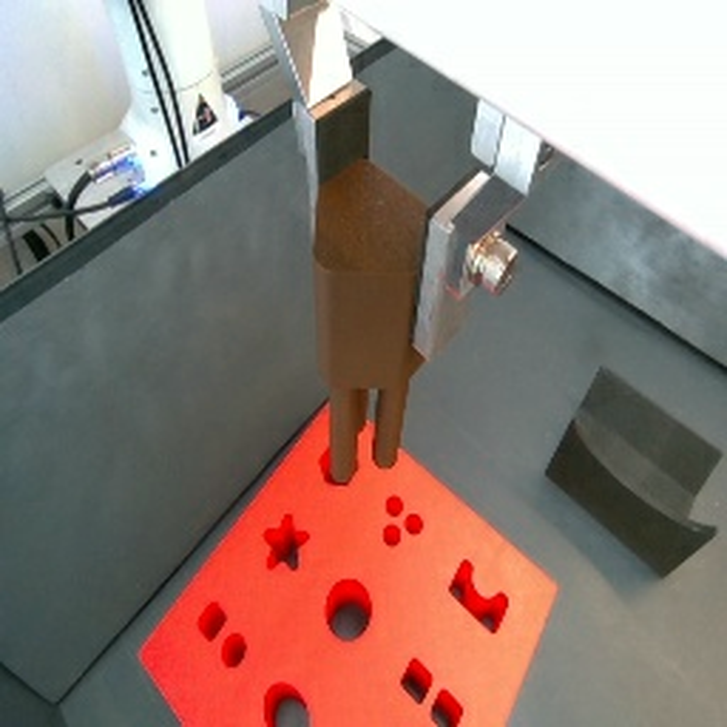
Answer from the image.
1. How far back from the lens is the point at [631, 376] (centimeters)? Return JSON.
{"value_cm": 50.5}
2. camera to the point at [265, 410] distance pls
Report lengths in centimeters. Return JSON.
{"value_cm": 45.1}
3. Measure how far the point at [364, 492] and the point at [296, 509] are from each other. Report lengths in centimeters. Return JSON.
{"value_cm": 6.0}
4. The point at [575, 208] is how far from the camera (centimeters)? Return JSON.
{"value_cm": 57.6}
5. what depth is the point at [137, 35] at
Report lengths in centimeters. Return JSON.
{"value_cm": 48.6}
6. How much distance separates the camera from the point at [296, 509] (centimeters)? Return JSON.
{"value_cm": 38.1}
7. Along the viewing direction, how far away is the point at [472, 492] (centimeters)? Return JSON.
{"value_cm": 44.1}
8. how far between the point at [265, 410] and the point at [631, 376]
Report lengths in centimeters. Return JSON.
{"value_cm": 41.2}
